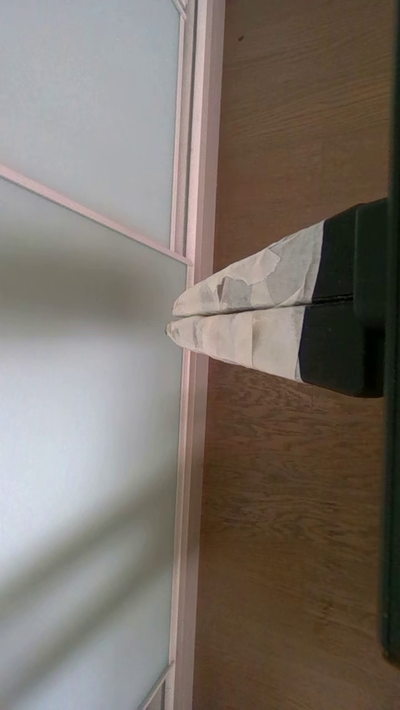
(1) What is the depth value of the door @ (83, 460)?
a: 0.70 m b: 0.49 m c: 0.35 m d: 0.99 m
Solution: b: 0.49 m
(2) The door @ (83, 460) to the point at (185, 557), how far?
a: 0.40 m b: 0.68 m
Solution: a: 0.40 m
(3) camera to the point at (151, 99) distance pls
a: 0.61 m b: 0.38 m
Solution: a: 0.61 m
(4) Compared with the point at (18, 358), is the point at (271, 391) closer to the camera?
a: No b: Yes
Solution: a: No
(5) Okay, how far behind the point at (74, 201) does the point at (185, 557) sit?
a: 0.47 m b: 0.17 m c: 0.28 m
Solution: c: 0.28 m
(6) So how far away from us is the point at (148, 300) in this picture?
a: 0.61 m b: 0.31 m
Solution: a: 0.61 m
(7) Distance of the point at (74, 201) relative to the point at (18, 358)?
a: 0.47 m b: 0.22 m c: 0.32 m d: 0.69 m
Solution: b: 0.22 m
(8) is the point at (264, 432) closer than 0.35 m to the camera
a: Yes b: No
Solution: b: No
